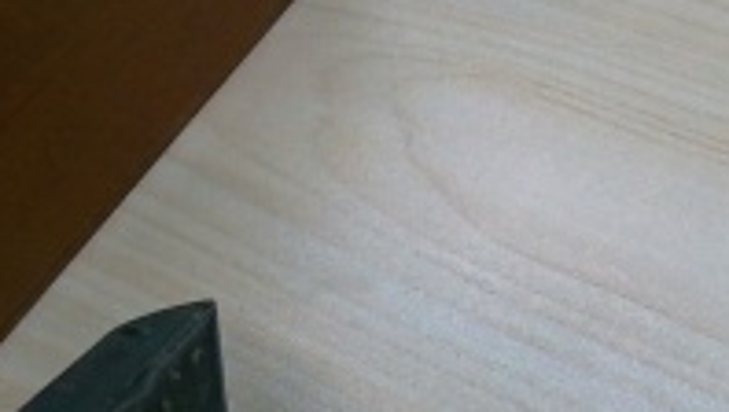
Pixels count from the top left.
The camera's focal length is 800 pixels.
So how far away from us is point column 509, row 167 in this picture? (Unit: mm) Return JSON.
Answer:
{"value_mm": 124}
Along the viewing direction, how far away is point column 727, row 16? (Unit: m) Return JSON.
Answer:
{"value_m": 0.138}
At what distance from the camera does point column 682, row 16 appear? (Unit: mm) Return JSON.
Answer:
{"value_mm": 139}
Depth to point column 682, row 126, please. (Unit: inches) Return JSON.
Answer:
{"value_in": 4.9}
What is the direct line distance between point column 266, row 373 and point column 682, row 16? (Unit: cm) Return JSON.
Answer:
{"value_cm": 9.4}
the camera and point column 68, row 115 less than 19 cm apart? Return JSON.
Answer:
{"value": true}
